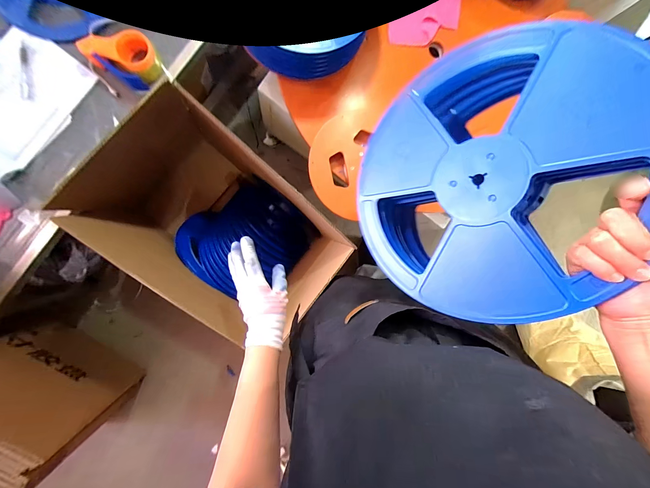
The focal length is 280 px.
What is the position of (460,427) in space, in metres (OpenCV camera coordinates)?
(0.089, 0.121, 0.185)

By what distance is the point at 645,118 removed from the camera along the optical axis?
0.817 ft

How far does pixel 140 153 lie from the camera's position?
812 mm

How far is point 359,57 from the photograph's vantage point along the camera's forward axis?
2.320ft

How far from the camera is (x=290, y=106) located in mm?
698

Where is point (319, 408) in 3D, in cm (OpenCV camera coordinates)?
(-0.4, 11.7, 20.0)

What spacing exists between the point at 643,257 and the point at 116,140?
38.49 inches

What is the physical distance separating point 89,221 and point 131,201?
24.7 cm

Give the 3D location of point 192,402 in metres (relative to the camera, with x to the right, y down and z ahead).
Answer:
(-0.756, 0.907, 1.598)

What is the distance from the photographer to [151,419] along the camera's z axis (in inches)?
57.48

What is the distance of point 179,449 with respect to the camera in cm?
157.7

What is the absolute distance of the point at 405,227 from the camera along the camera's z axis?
448 millimetres

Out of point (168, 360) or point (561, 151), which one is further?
point (168, 360)

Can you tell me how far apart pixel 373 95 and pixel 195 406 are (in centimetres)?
180.1

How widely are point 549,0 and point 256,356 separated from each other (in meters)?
1.14

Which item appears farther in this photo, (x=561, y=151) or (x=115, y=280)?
(x=115, y=280)

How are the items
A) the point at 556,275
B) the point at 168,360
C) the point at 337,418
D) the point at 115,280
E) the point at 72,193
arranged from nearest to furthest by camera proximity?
the point at 337,418
the point at 556,275
the point at 72,193
the point at 115,280
the point at 168,360

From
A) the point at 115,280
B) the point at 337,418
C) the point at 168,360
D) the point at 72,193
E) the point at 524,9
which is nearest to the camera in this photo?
the point at 337,418

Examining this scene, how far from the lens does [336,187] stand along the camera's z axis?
0.70 m

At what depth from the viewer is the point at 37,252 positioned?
71.5 cm

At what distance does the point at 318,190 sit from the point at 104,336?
113.1cm

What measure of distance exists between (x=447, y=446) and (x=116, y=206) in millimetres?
934

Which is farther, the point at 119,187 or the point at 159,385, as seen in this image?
the point at 159,385
